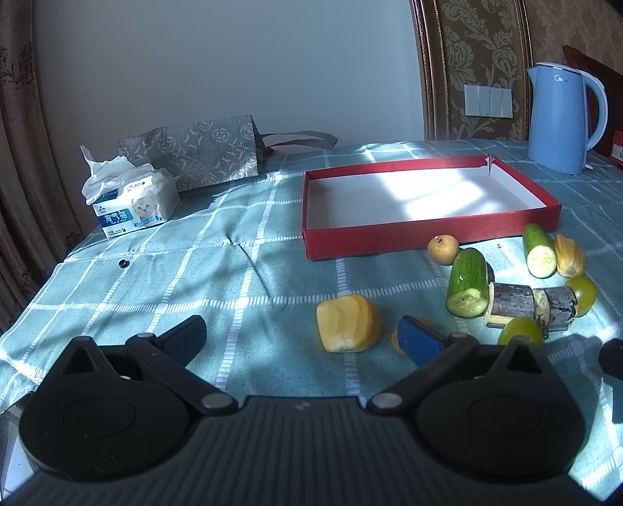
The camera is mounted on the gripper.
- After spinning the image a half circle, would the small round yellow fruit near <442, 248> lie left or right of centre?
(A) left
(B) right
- (A)
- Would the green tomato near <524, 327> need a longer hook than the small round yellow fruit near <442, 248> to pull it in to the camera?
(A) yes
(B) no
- (B)
